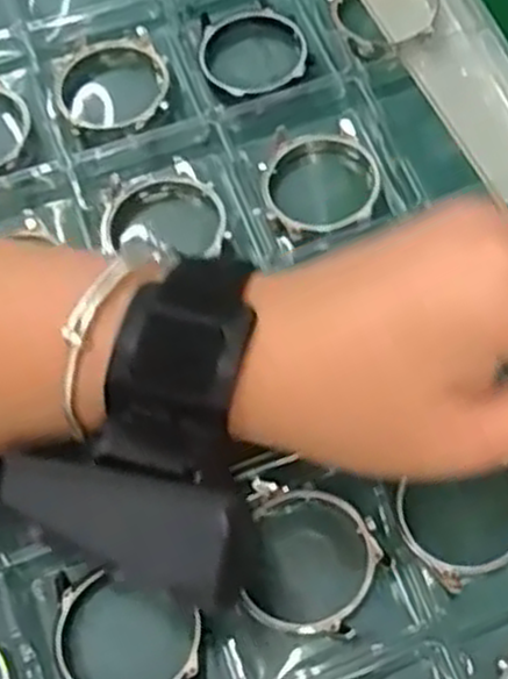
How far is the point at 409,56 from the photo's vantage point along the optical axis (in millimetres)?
362

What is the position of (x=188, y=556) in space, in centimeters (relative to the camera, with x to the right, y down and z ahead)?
(-1.6, 5.9, 23.2)

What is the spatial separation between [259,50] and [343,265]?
0.187m

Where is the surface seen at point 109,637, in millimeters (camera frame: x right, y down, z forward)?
(-45, 97, 279)

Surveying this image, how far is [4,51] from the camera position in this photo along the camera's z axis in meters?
0.385

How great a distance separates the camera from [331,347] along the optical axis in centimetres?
21.9

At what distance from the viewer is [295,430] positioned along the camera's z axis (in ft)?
0.748

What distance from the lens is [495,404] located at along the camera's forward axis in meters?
0.219

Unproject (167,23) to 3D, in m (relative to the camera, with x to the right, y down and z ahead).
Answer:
(-0.034, -0.135, 0.393)

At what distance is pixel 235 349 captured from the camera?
0.764ft

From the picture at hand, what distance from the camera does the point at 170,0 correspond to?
0.387 metres

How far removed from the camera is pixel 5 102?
0.382m

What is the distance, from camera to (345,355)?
0.218 m
